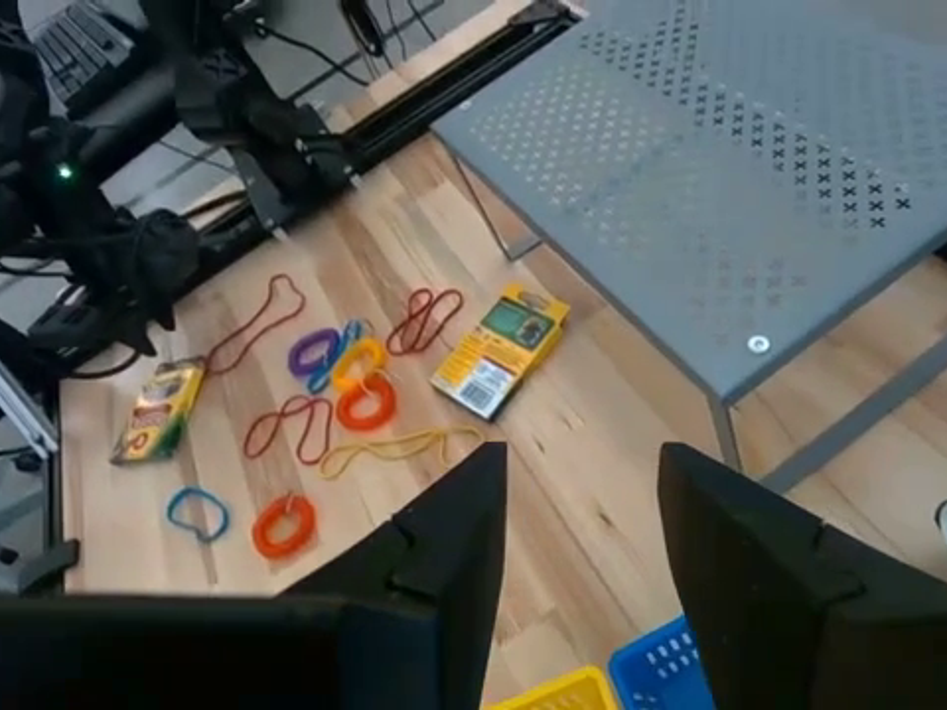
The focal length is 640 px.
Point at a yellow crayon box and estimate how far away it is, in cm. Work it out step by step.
Position in the image: (498, 354)
Endpoints: (457, 401), (547, 298)
Apparent span = √((547 - 457)² + (401 - 298)²) = 137 px
Physical span ≈ 11.4 cm
Depth = focal length × physical span / apparent span = 640 × 11.4 / 137 = 53.3 cm
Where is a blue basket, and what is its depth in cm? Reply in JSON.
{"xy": [655, 671], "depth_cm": 34.4}
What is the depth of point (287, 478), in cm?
54.2
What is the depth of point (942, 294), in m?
0.437
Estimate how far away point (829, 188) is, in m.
0.324
